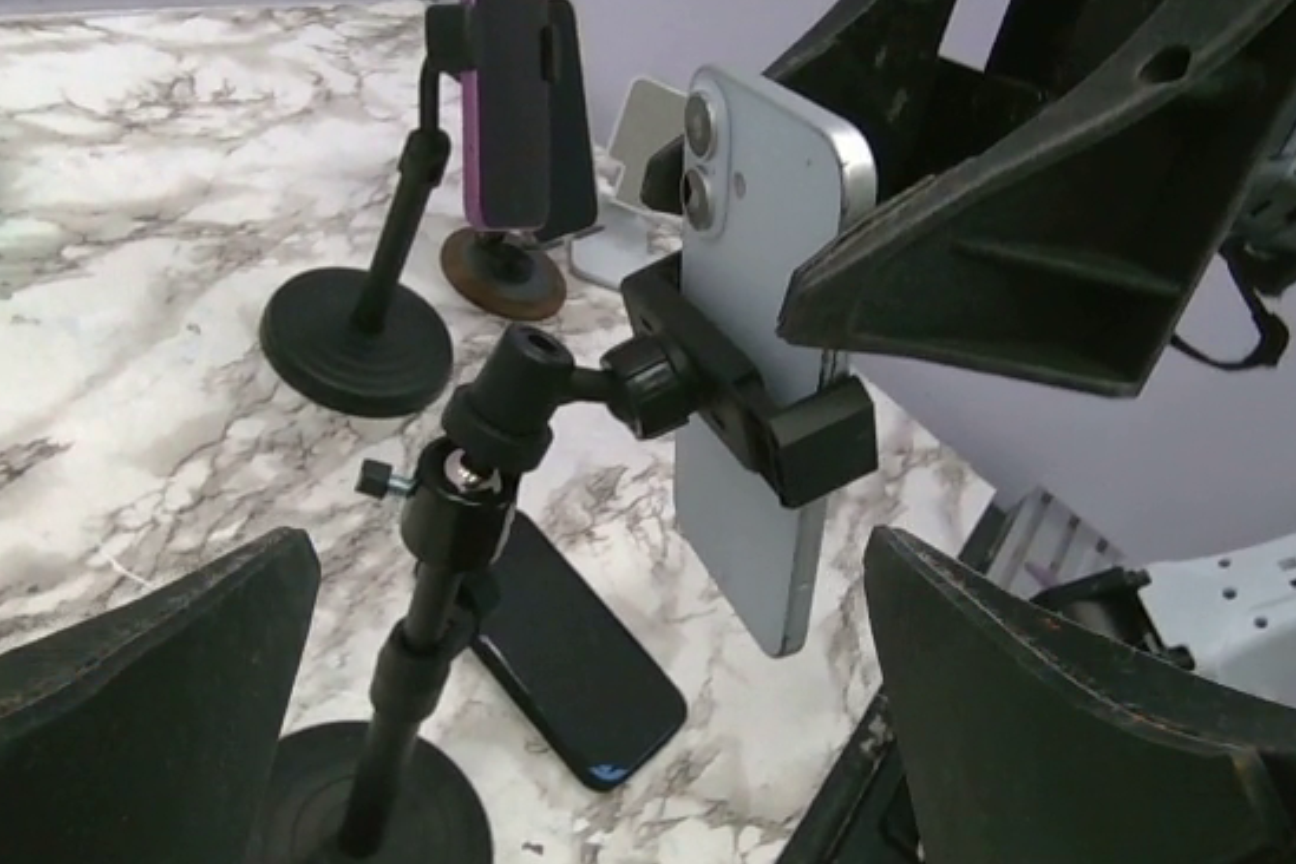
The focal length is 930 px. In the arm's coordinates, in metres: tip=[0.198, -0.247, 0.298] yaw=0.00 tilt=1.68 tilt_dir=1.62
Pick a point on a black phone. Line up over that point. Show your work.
Black phone: pixel (605, 704)
Spot straight below the gripper: below the picture
Gap right in the picture ≈ 0.122 m
Gap up in the picture ≈ 0.146 m
Picture right, in the arm's axes = (cos(yaw), sin(yaw)) = (cos(0.00), sin(0.00)) = (1.000, 0.000)
Picture up, in the arm's axes = (-sin(yaw), cos(yaw)) = (0.000, 1.000)
Move = gap right × picture right + gap up × picture up = 0.122 × (1.000, 0.000) + 0.146 × (0.000, 1.000) = (0.122, 0.146) m
Goal = tip + move = (0.198, -0.247) + (0.122, 0.146) = (0.320, -0.101) m
Distance to move = √(0.122² + 0.146²) = 0.190 m
Already lined up (within 0.02 m)? 0.190 ≥ 0.02, so no
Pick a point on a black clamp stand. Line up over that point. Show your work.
Black clamp stand: pixel (352, 338)
Spot straight below the gripper: below the picture
Gap right in the picture ≈ -0.047 m
Gap up in the picture ≈ 0.330 m
Picture right, in the arm's axes = (cos(yaw), sin(yaw)) = (cos(0.00), sin(0.00)) = (1.000, 0.000)
Picture up, in the arm's axes = (-sin(yaw), cos(yaw)) = (0.000, 1.000)
Move = gap right × picture right + gap up × picture up = -0.047 × (1.000, 0.000) + 0.330 × (0.000, 1.000) = (-0.047, 0.330) m
Goal = tip + move = (0.198, -0.247) + (-0.047, 0.330) = (0.151, 0.083) m
Distance to move = √((-0.047)² + 0.330²) = 0.333 m
Already lined up (within 0.02 m)? 0.333 ≥ 0.02, so no
